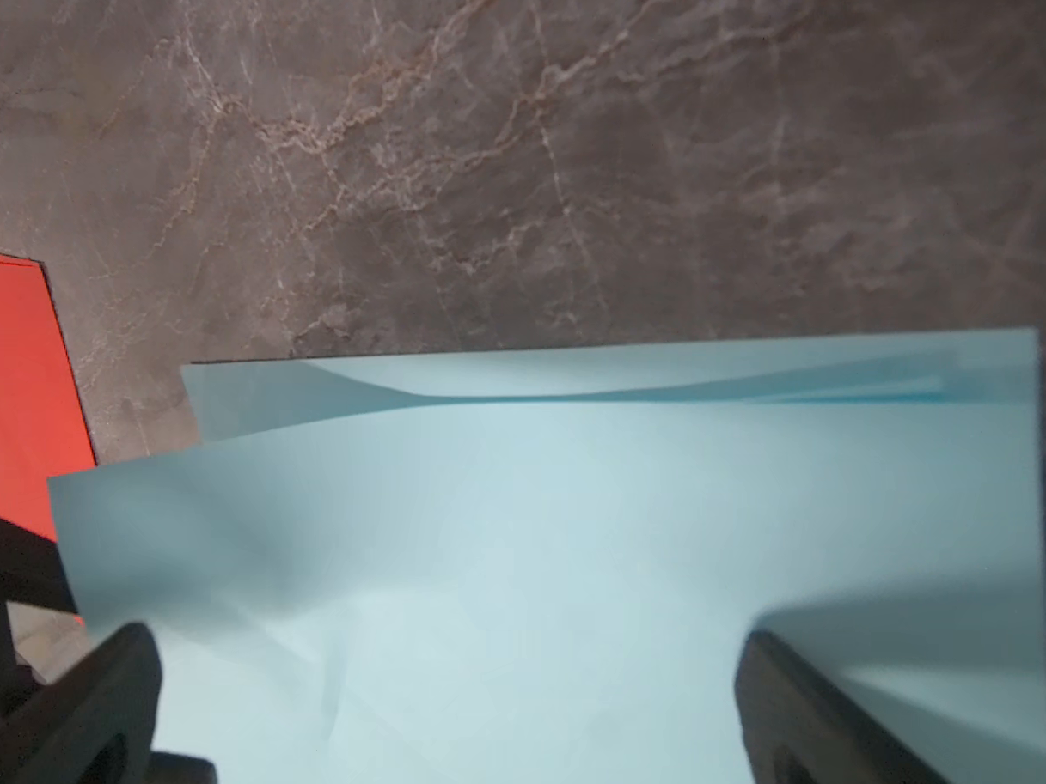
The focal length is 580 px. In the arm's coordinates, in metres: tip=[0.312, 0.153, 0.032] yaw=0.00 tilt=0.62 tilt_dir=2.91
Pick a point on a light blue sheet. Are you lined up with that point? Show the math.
Light blue sheet: at (450, 600)
Spot straight below the gripper: (521, 568)
Offset right in the image ≈ -0.016 m
Offset up in the image ≈ -0.014 m
Image right, in the arm's axes = (cos(yaw), sin(yaw)) = (cos(0.00), sin(0.00)) = (1.000, 0.000)
Image up, in the arm's axes = (-sin(yaw), cos(yaw)) = (0.000, 1.000)
Move = offset right × image right + offset up × image up = -0.016 × (1.000, 0.000) + (-0.014) × (0.000, 1.000) = (-0.016, -0.014) m
Goal = tip + move = (0.312, 0.153) + (-0.016, -0.014) = (0.296, 0.139) m
Distance to move = √((-0.016)² + (-0.014)²) = 0.021 m
Lined up (within 0.02 m)? 0.021 ≥ 0.02, so no
